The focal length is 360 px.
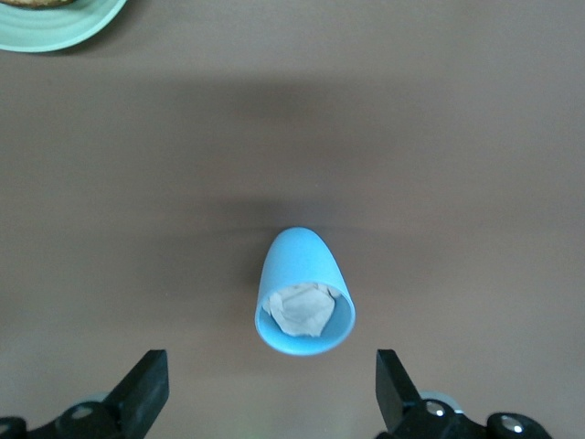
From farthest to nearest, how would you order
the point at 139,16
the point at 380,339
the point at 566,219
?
the point at 380,339, the point at 566,219, the point at 139,16

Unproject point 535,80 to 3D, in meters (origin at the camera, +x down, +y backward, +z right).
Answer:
(-0.122, -0.301, 0.206)

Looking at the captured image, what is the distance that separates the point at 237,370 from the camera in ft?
1.463

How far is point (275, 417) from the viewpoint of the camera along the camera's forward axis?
0.495 metres

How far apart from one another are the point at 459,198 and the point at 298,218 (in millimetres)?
161

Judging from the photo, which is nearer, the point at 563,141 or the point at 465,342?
the point at 563,141

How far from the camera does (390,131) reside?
31.4 cm

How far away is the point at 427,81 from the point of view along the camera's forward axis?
29.6cm

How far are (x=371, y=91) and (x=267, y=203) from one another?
136 mm

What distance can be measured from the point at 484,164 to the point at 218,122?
249mm

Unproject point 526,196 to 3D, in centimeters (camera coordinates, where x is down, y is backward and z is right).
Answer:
(-2.7, -35.4, 23.2)

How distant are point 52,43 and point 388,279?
1.190ft

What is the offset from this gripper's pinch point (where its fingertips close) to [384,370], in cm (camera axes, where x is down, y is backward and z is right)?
(-0.7, 3.1, 4.4)

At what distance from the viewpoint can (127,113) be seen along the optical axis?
0.293 m

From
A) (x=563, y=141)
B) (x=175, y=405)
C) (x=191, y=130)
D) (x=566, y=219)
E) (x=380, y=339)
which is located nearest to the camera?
(x=191, y=130)

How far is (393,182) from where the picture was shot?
33.8 cm

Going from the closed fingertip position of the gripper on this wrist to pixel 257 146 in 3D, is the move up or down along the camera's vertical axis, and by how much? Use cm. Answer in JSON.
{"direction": "up", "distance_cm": 13.0}

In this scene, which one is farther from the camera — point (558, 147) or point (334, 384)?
point (334, 384)

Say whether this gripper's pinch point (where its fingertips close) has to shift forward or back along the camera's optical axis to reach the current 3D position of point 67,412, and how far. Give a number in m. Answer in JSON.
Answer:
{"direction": "back", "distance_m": 0.060}

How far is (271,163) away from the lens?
0.321 meters

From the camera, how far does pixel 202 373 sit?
1.458 feet

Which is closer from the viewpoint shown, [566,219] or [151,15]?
[151,15]

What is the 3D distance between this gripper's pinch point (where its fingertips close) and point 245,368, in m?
0.309

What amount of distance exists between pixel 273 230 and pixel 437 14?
0.753 ft

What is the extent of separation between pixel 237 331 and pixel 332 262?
0.177 metres

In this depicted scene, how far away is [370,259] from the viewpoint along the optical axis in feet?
1.239

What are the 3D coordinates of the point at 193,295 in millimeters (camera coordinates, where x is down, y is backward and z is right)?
(79, -386, -111)
